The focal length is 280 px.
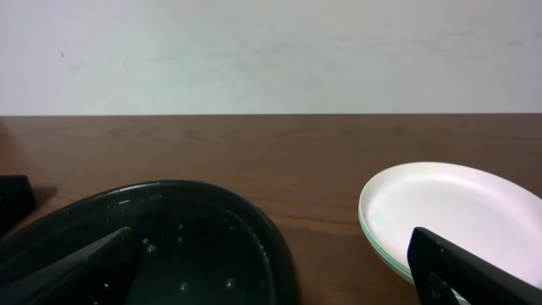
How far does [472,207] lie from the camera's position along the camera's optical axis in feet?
1.018

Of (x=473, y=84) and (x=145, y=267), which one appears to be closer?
(x=145, y=267)

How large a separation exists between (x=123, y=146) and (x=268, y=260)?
434mm

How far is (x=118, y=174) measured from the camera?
47.6 cm

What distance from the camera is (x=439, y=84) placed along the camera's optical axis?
0.522m

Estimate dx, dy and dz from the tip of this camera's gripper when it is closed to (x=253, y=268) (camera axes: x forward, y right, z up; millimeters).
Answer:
(182, -15, -84)

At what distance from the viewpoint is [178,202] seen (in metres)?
0.379

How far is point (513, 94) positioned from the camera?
503 mm

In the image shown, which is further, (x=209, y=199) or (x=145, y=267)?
(x=209, y=199)

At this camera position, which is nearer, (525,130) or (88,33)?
(525,130)

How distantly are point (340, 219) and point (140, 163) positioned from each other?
37.1 centimetres

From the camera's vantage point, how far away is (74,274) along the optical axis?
66mm

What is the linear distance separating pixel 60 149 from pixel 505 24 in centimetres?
87.9

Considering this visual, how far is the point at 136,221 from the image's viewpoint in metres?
0.357

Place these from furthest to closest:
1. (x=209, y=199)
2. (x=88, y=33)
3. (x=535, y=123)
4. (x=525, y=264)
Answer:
(x=88, y=33) → (x=535, y=123) → (x=209, y=199) → (x=525, y=264)

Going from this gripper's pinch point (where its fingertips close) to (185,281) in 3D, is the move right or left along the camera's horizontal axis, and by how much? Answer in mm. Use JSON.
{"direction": "left", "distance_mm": 82}

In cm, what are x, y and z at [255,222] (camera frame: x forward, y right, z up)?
(32.4, -1.5, -8.4)

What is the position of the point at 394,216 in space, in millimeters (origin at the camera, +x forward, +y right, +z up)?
(308, 142, -73)

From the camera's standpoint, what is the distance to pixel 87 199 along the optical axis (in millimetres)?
379

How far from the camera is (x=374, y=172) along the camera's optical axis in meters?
0.406

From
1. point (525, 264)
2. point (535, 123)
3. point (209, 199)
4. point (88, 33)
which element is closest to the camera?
point (525, 264)

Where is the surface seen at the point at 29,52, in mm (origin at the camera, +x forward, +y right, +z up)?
(703, -618, 256)

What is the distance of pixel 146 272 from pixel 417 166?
34.8cm

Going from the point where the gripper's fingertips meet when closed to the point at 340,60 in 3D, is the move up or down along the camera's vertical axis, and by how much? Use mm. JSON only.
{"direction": "up", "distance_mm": 214}

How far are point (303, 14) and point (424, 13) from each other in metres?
0.210

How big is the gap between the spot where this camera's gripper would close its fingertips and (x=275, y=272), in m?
0.190

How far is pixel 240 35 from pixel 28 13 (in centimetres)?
52.9
